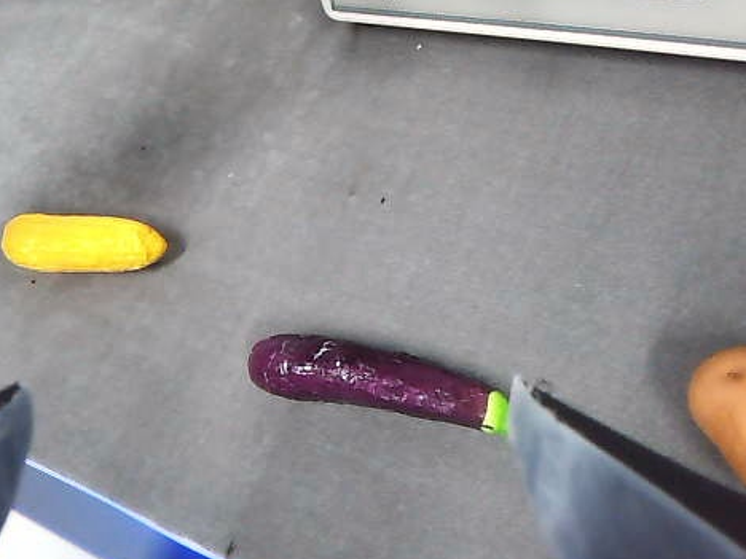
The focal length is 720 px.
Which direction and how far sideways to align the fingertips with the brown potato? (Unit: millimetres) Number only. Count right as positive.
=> +211
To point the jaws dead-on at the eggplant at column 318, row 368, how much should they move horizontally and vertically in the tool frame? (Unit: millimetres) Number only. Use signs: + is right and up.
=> (+23, -135)
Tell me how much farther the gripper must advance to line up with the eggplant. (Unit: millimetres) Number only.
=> 248
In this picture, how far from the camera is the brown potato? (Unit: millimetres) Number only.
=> 336
